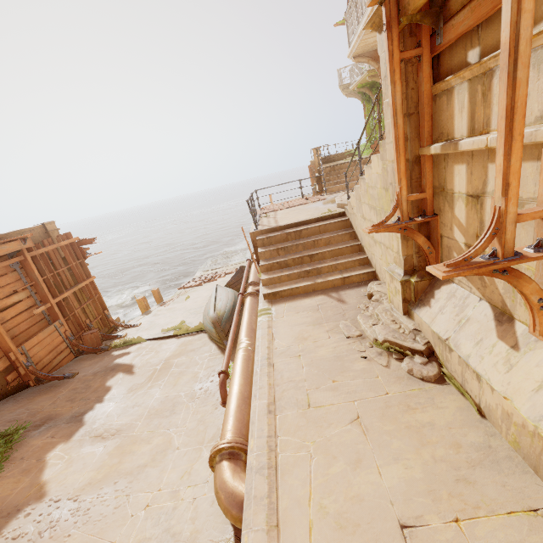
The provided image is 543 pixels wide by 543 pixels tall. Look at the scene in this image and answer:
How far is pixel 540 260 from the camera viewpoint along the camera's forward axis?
2387 millimetres

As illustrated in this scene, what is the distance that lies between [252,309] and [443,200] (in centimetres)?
590

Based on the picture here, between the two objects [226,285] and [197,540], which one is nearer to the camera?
[197,540]

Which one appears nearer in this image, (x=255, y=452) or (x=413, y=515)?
(x=413, y=515)

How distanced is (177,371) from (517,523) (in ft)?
25.2

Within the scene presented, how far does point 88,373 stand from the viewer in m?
8.84

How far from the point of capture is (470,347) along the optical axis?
3.19 m

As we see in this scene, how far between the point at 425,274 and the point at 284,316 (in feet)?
9.71

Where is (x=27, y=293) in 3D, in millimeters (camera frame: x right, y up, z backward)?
(-8542, -787, -9508)

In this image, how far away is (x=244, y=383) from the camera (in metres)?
5.40

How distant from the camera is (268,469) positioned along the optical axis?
2992 mm

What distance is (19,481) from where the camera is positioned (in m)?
5.11

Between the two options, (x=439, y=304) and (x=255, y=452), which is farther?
(x=439, y=304)

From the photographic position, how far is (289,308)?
20.9 ft

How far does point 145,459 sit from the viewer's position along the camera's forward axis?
5.34m

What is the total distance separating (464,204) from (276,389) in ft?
11.6

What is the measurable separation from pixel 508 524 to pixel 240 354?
4.87 m

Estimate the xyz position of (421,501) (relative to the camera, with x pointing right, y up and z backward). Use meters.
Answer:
(1.36, -2.08, -2.46)

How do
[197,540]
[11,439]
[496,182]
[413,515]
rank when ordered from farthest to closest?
[11,439] → [197,540] → [413,515] → [496,182]

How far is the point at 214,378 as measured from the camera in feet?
24.2

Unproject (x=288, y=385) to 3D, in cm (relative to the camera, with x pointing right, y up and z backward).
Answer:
(26, -173, -412)

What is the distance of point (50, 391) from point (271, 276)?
24.7ft

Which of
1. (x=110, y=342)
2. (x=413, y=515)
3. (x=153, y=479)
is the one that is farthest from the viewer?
(x=110, y=342)
